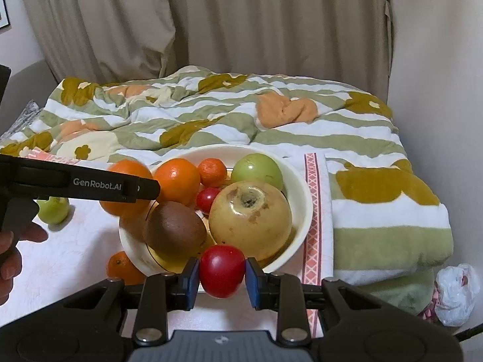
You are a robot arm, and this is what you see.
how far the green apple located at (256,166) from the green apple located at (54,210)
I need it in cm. approx. 27.2 cm
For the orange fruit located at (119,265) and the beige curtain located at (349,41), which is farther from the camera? the beige curtain
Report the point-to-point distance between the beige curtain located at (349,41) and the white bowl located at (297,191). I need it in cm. approx. 122.4 cm
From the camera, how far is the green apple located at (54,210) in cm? approx. 28.6 cm
